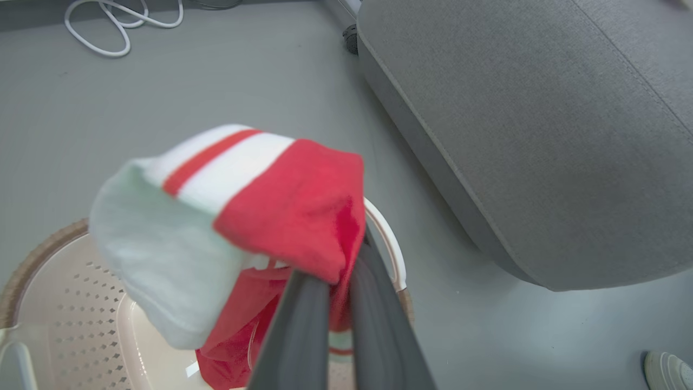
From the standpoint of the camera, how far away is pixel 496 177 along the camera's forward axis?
1.120ft

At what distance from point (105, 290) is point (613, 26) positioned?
0.563 meters

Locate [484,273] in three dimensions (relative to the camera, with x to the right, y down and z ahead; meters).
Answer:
(0.252, 0.160, 0.479)

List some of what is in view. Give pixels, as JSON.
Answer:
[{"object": "clothing", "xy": [292, 217]}]

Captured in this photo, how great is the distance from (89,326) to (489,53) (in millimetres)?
507

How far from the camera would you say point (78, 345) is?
0.218 meters

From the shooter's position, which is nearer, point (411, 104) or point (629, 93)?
point (629, 93)

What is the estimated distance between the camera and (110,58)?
0.434 meters

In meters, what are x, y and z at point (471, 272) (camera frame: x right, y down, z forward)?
(0.227, 0.155, 0.474)

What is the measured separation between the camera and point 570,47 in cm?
25.1

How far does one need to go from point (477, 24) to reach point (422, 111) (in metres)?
0.134

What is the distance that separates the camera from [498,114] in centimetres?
31.5

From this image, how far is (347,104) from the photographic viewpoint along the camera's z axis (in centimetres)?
55.7

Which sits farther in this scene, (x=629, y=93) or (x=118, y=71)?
(x=118, y=71)

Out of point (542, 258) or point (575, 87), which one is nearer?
point (575, 87)

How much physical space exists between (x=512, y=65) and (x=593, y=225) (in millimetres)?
192

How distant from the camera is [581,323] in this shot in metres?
0.497

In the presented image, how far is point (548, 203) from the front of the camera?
0.298 metres
